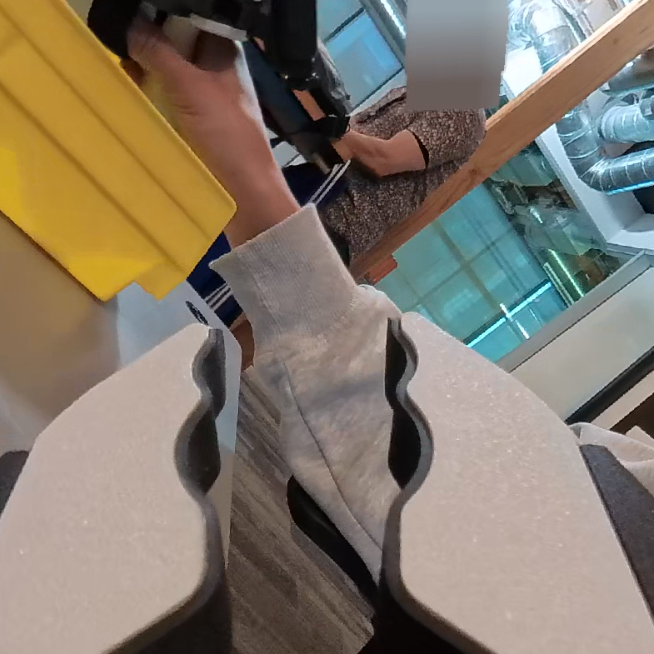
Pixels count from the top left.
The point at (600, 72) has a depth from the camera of 297.4 centimetres.
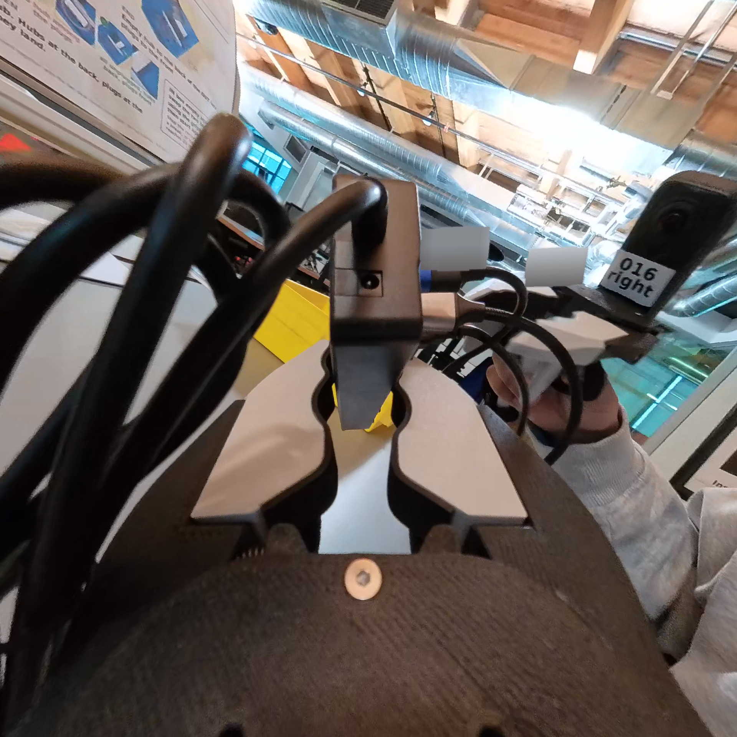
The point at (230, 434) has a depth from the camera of 8.2 centimetres.
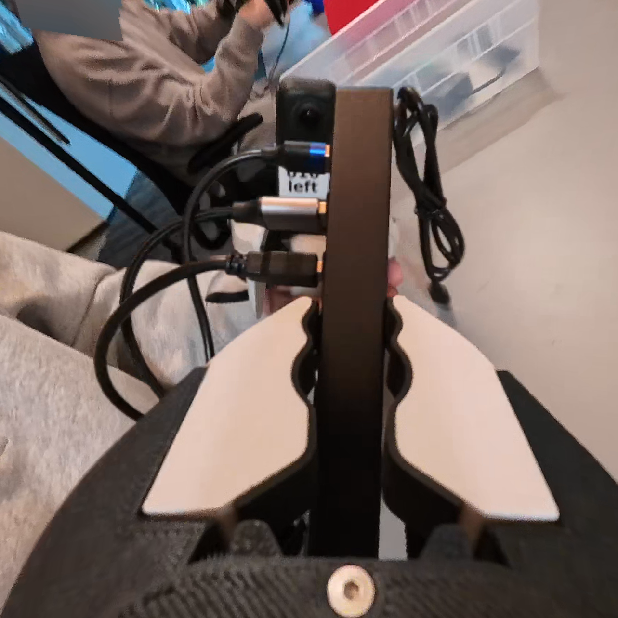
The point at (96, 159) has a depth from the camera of 407.4 centimetres.
